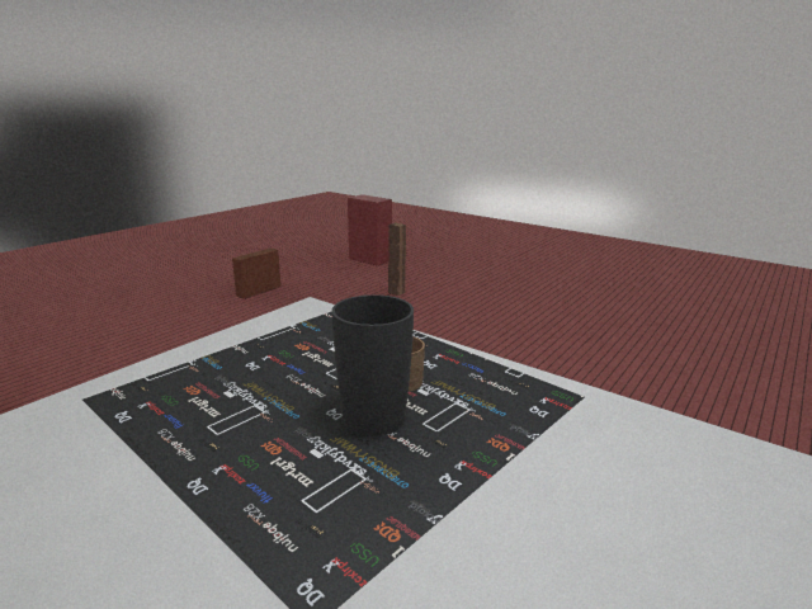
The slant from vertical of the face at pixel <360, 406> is 5°.
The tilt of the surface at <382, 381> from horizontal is 87°.
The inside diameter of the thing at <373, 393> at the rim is 8.3 cm.
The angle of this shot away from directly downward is 68°.
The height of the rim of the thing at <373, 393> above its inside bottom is 13.5 cm.
